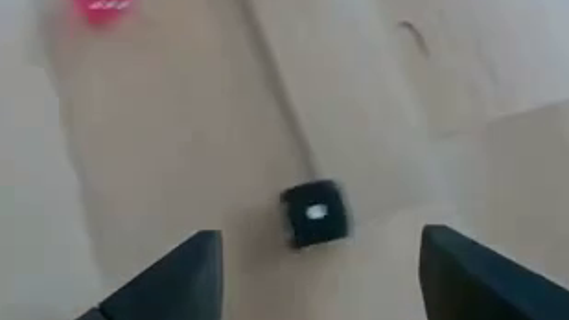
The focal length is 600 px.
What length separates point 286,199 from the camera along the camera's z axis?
0.14 metres

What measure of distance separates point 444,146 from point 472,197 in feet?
0.05

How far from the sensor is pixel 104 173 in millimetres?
146

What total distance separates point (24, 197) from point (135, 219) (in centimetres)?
2.7

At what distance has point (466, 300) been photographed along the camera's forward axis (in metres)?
0.09

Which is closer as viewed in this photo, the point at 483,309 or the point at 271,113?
the point at 483,309

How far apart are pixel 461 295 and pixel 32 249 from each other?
100 mm

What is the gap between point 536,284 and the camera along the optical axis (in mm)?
81

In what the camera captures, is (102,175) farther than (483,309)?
Yes

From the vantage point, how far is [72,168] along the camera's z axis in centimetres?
14.5

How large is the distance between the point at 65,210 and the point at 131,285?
7.0 centimetres

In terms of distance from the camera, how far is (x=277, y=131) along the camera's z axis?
0.497ft

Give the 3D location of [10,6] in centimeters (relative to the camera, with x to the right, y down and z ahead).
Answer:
(-7.1, -4.0, 15.5)

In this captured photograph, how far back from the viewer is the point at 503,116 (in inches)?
6.18

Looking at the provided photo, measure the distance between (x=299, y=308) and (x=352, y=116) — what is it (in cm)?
5.0

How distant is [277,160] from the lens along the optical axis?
150 mm

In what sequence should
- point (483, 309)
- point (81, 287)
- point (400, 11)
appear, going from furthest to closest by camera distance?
point (400, 11), point (81, 287), point (483, 309)

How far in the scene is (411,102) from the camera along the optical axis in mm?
156

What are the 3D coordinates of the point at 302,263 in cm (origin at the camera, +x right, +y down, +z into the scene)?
(0.4, 2.5, 14.4)

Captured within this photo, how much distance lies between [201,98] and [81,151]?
3.2 cm

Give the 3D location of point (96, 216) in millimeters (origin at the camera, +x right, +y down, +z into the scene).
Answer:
(-45, 13, 143)

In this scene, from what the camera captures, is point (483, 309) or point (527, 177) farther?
point (527, 177)

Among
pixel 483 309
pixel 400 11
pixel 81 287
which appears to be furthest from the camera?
pixel 400 11
